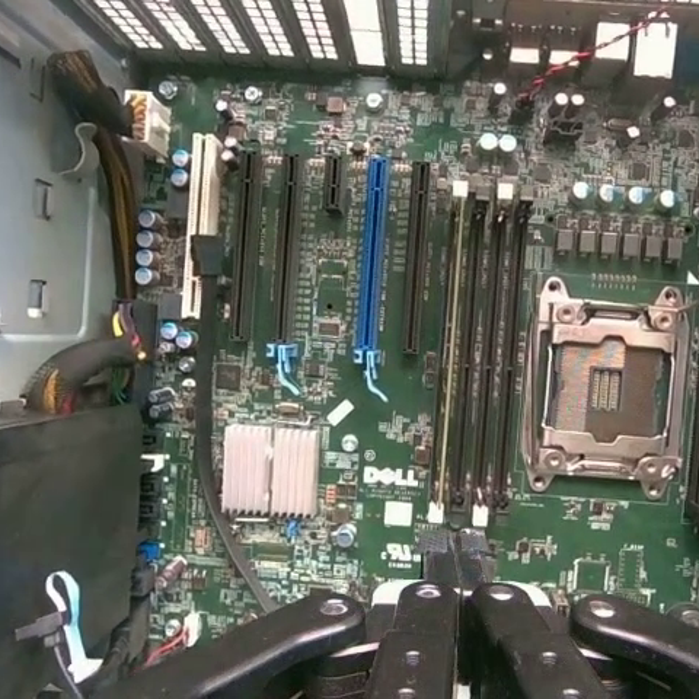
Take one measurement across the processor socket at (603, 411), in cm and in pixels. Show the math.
True size: about 8.3 cm
Opposite edges: (599, 477), (610, 303)
Apparent size = sqrt((610 - 599)^2 + (477 - 303)^2) = 174 px
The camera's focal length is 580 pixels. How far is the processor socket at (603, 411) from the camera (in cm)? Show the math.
Distance = focal length * true size / apparent size = 580 * 8.3 / 174 = 27.7 cm
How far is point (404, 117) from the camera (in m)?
0.275
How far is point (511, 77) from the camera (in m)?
0.272
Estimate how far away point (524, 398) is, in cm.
27.6
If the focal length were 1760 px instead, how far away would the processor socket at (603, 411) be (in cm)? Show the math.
Distance = focal length * true size / apparent size = 1760 * 8.3 / 174 = 84.0 cm
